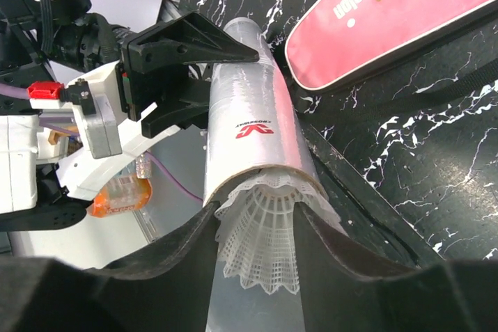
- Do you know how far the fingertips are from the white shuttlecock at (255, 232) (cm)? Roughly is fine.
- 2 cm, roughly.
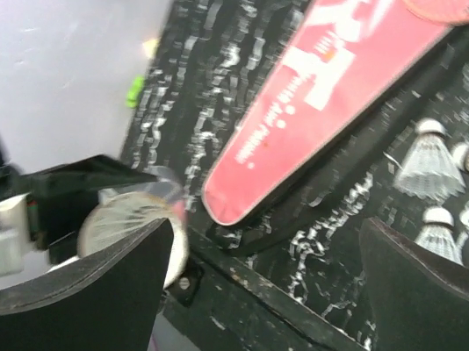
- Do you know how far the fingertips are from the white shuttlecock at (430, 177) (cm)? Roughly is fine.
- 27 cm, roughly.
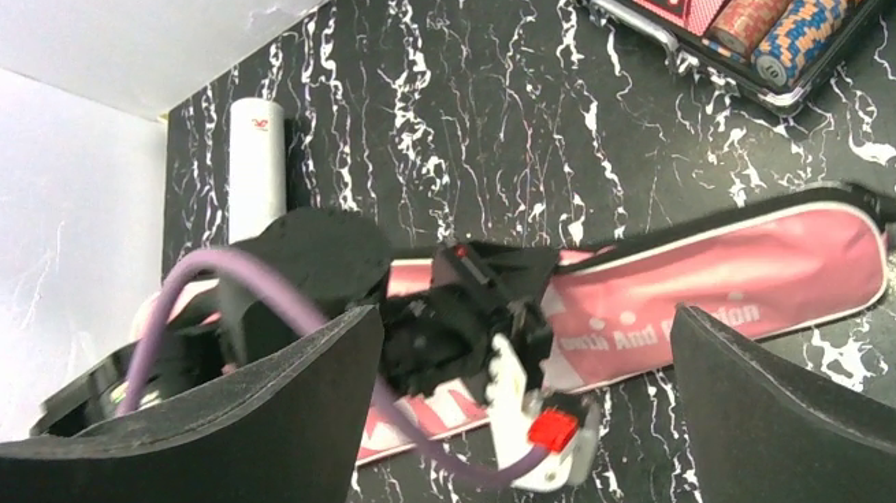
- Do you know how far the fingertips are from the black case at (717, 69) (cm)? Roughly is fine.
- 38 cm, roughly.
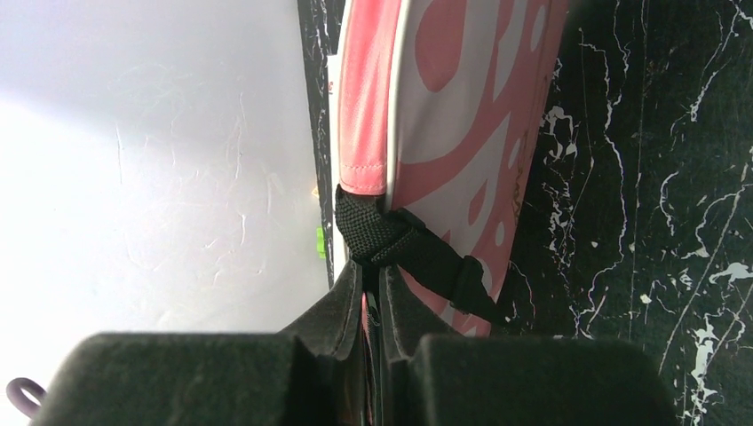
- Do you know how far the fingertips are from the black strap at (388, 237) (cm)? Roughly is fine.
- 2 cm, roughly.
